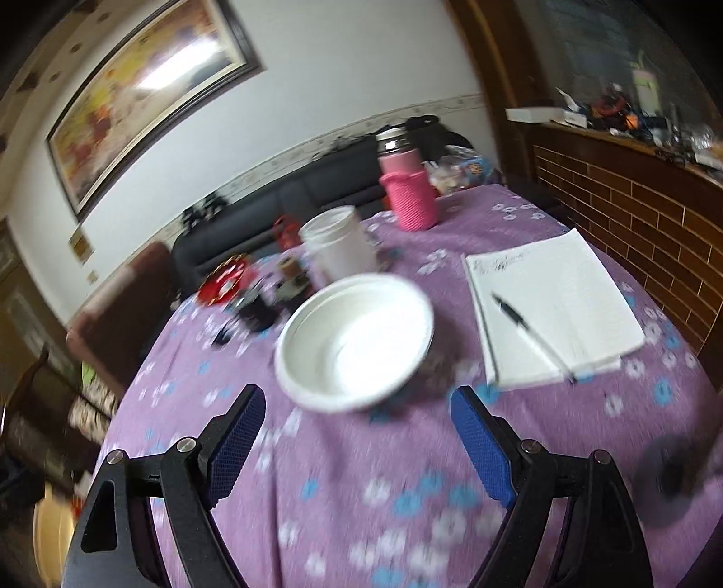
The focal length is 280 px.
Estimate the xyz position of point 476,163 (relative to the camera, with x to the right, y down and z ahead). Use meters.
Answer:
(0.483, -0.601, 0.926)

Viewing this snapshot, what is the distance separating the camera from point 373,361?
28.3 cm

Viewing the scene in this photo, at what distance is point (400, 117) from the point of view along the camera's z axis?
1.313 m

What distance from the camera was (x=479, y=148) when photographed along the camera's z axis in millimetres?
1431

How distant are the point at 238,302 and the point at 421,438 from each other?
0.332 meters

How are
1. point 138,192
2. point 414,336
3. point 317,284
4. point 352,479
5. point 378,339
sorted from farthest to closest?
point 138,192, point 317,284, point 378,339, point 414,336, point 352,479

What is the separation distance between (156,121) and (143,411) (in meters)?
1.812

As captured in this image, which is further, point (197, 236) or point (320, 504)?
point (197, 236)

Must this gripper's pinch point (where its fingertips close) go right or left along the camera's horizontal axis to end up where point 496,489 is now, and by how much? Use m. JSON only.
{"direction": "right", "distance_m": 0.041}

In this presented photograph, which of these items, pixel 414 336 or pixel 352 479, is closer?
pixel 352 479

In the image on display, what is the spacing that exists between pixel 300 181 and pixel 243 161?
45.0 cm

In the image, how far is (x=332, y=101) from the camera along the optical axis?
124.0 centimetres

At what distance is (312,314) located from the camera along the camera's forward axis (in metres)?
0.302

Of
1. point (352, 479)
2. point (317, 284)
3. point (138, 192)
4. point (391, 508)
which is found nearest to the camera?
point (391, 508)

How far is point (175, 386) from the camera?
1.293ft

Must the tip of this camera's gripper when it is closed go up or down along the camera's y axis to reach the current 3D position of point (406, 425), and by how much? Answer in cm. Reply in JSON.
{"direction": "down", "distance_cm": 6.1}

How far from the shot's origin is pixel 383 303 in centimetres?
29.3

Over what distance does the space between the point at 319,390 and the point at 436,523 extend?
6.33 inches

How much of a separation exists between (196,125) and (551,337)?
1.917m

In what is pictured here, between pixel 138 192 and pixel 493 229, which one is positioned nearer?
pixel 493 229

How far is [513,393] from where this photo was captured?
20.1 centimetres

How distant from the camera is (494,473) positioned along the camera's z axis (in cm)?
6.7

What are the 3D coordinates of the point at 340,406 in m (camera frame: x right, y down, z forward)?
(-0.012, 0.072, 0.203)

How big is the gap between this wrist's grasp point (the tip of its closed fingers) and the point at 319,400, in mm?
95

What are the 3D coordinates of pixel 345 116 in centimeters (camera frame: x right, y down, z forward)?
(-6.7, -112.1, 129.8)

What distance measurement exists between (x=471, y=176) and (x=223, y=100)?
1.447 metres

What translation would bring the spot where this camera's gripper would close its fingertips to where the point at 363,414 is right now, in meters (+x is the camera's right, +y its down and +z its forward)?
(0.005, 0.058, 0.117)
